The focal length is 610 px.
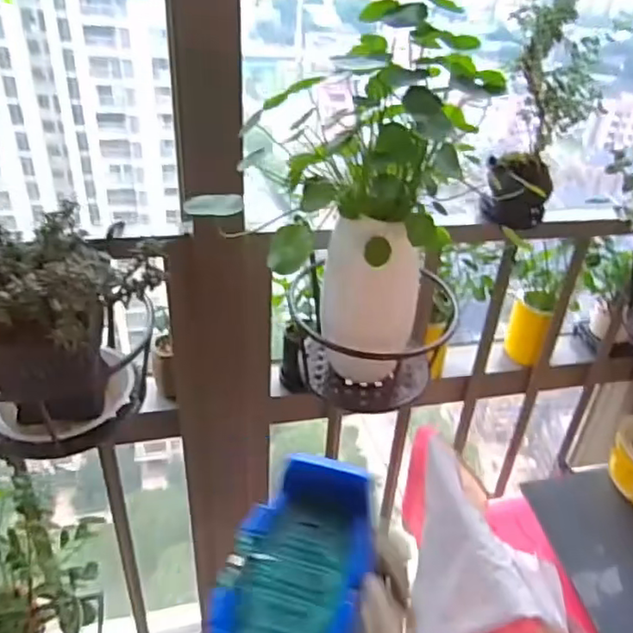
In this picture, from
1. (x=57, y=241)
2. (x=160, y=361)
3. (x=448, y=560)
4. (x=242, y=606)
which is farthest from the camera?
(x=160, y=361)

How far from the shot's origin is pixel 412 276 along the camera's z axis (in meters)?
0.718

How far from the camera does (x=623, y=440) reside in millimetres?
1187

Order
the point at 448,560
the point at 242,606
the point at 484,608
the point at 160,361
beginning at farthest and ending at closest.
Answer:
the point at 160,361, the point at 448,560, the point at 484,608, the point at 242,606

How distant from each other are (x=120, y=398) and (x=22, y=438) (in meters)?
0.109

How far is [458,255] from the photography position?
99.5 cm

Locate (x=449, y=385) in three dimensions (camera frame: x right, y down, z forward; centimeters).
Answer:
(25.4, 12.8, 113.2)

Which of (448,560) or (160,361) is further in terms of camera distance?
(160,361)

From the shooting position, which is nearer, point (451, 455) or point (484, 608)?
point (484, 608)

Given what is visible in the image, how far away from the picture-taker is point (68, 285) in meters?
0.600

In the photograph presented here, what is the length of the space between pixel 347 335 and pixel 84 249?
1.010 feet

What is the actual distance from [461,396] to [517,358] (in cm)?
13.1

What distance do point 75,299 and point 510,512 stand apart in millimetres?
992

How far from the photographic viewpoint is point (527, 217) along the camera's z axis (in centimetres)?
89.8

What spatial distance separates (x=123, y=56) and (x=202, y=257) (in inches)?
10.66

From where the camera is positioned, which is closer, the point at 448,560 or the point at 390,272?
the point at 390,272

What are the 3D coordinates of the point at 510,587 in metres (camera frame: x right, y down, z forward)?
(0.256, 0.351, 0.788)

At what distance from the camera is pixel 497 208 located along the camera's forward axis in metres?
0.878

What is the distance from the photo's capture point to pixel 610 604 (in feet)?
5.772

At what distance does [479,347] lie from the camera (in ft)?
3.517

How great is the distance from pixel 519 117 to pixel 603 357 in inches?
21.93

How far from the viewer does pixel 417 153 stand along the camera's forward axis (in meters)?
0.618

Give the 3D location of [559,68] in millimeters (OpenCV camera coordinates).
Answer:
(333, -338, 798)
